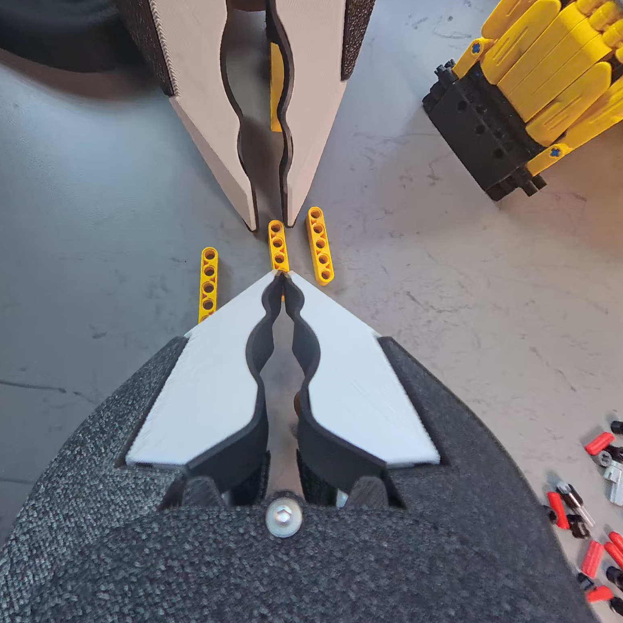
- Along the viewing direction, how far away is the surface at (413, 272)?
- Depth: 18.0 cm.
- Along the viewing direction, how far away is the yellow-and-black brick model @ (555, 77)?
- Depth: 14.6 cm.
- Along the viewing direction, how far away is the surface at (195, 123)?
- Depth: 12.1 cm.
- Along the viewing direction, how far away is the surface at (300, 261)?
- Depth: 16.8 cm.
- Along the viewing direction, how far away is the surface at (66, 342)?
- Depth: 13.9 cm.
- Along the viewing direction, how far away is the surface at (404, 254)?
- Depth: 18.1 cm.
